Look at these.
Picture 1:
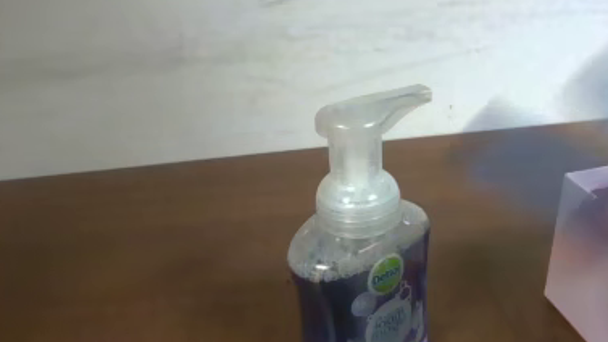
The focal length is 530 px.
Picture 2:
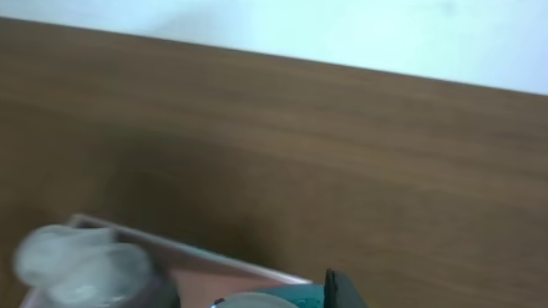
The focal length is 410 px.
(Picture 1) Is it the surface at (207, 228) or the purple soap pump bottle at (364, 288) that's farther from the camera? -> The surface at (207, 228).
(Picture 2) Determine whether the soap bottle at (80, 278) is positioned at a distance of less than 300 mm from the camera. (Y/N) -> Y.
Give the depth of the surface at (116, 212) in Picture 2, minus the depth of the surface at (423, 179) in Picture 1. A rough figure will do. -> -122 mm.
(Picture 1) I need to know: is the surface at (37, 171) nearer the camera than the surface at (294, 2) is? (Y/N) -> N.
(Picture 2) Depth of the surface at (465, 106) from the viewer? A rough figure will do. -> 475 mm.
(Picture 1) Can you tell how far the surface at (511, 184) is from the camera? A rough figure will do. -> 505 mm.
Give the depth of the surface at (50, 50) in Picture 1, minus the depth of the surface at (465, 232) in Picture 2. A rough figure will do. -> 196 mm.
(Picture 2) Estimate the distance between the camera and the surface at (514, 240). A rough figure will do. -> 391 mm.
